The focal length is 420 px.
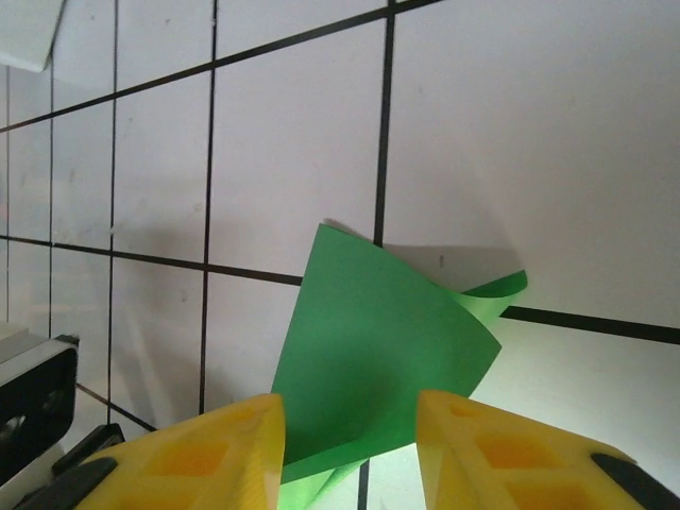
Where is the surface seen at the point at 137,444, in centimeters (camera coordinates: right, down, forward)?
(-3.3, 3.1, 6.9)

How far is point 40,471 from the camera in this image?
0.181 m

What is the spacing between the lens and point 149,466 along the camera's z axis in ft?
0.208

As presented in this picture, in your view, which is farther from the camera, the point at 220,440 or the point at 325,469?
the point at 325,469

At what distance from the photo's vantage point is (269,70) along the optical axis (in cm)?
18.3

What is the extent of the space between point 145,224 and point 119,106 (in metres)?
0.080

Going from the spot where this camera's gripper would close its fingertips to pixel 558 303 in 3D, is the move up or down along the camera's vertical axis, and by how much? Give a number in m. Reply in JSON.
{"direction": "up", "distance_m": 0.022}

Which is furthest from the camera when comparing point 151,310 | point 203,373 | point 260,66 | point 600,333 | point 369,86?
point 151,310

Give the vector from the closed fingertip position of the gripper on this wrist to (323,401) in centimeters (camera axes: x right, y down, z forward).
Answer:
(-0.8, 2.1, 7.2)

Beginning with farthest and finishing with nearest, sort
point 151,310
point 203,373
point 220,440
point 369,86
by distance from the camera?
point 151,310, point 203,373, point 369,86, point 220,440

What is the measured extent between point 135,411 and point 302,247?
0.555 ft

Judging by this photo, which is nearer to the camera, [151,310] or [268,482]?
[268,482]

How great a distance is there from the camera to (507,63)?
125 mm

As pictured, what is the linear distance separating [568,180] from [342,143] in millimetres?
80

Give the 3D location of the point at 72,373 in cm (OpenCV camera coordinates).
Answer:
(-11.0, 4.7, 17.2)

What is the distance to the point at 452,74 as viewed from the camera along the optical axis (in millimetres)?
134

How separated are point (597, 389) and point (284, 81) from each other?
0.521 feet

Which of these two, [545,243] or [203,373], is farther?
[203,373]

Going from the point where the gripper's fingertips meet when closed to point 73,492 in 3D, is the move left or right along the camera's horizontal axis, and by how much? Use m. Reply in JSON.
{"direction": "left", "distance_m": 0.039}

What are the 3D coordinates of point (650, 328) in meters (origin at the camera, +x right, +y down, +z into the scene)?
(0.079, 0.018, 0.105)

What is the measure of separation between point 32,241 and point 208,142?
24.6 cm

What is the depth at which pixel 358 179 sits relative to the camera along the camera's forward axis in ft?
0.513

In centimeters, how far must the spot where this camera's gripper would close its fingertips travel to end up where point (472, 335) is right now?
5.4

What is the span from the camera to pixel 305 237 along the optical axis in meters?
0.172

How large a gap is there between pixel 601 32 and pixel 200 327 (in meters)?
0.200

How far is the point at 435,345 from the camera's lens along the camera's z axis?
136 mm

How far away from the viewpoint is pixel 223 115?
7.92 inches
